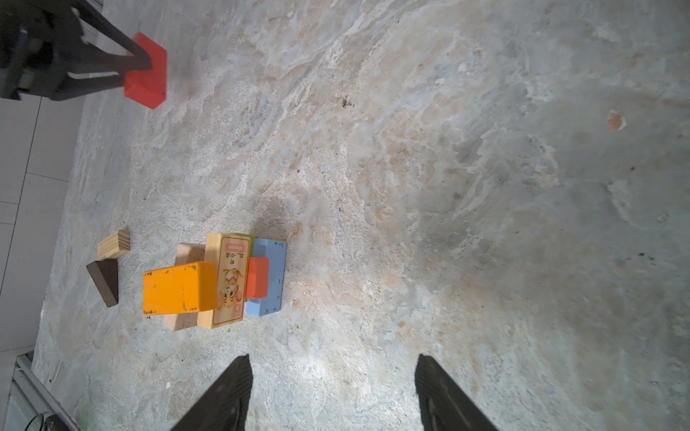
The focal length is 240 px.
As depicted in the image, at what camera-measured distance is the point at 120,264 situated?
0.360 metres

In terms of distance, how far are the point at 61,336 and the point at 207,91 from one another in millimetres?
478

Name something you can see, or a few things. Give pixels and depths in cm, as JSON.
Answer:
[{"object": "tan blocks", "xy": [228, 261], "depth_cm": 17.0}]

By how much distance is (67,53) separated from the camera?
0.627ft

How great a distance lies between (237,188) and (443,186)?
20.8cm

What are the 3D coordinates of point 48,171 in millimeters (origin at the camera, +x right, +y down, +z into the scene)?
(-585, -120, 499)

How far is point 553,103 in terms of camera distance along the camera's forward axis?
0.494ft

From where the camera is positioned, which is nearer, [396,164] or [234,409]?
[234,409]

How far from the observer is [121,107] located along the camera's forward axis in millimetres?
414

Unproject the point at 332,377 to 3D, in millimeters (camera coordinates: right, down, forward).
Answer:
(1, 109, 196)

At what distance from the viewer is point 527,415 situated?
0.141 metres

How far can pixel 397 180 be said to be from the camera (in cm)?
18.9

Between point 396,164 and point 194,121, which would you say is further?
point 194,121

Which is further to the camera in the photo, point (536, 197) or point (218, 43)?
point (218, 43)

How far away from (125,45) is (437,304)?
14.17 inches

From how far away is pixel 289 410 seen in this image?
210 mm

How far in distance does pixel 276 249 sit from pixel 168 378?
0.218 m

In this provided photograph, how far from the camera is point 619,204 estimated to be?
0.133 metres
